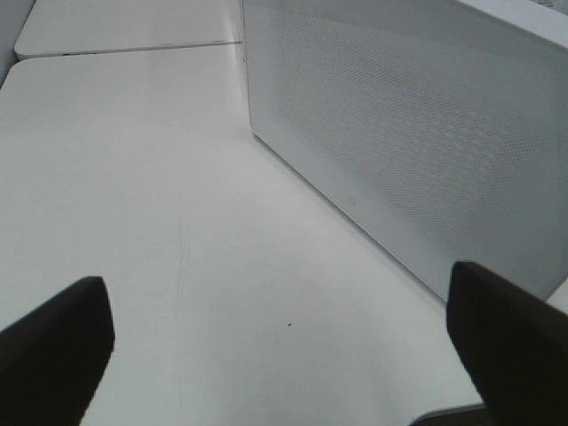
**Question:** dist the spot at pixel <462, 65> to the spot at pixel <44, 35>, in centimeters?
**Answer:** About 69.7 cm.

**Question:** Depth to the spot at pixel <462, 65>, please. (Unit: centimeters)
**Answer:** 26.4 cm, roughly.

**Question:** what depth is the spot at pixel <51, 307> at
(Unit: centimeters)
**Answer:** I'd estimate 9.9 cm.

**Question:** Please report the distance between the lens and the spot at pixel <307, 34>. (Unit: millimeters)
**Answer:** It's roughly 369 mm from the lens.

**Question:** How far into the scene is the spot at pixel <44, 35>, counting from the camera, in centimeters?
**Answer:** 72.0 cm, roughly.

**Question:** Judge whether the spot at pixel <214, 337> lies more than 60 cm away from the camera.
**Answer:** nope

